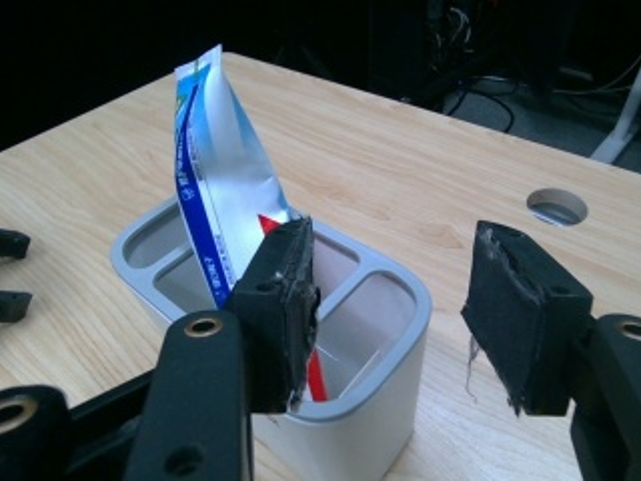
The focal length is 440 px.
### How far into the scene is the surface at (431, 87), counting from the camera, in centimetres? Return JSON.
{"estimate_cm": 165.5}

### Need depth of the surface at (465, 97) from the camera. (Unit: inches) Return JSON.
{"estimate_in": 69.4}

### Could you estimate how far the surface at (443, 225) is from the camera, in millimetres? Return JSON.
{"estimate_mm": 356}

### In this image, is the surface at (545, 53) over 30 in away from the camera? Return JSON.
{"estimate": true}

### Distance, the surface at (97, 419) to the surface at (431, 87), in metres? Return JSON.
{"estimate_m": 1.769}

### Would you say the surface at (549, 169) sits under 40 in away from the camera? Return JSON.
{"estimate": true}

